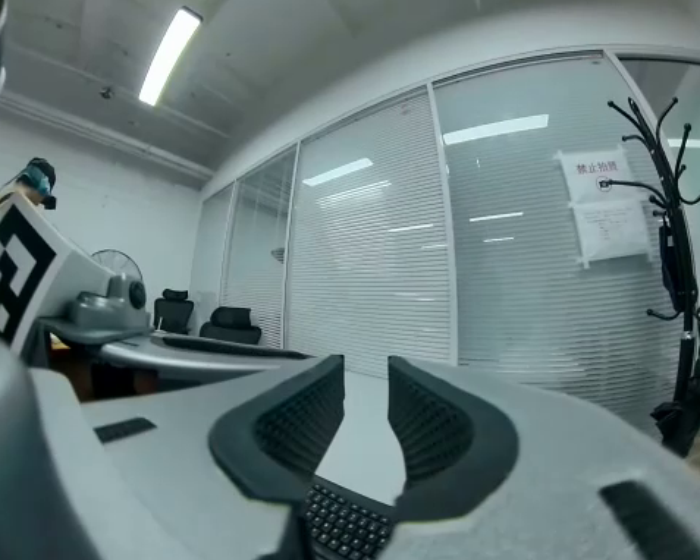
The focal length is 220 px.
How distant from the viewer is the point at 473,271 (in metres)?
0.84

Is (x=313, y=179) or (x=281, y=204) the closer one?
(x=313, y=179)

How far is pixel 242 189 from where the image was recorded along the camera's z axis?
2140 millimetres

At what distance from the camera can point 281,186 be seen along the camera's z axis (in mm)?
1693

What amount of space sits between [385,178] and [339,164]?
389 mm

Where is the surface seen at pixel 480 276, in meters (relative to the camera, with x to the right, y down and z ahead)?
(0.539, -0.003, 0.828)

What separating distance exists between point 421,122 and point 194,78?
306.5 centimetres

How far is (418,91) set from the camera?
0.99m

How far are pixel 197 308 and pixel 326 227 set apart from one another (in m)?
2.29

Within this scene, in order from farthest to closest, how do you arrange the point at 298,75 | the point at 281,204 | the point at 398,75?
the point at 298,75 > the point at 281,204 > the point at 398,75

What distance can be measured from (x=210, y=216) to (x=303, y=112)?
6.194 feet

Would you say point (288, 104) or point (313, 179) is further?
point (288, 104)

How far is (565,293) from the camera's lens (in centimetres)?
62.3

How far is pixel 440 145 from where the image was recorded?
0.92 meters

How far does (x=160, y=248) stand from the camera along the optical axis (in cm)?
253.4

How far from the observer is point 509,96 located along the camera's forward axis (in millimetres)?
698

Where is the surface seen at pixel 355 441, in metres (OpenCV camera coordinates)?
(0.011, 0.450, 0.554)
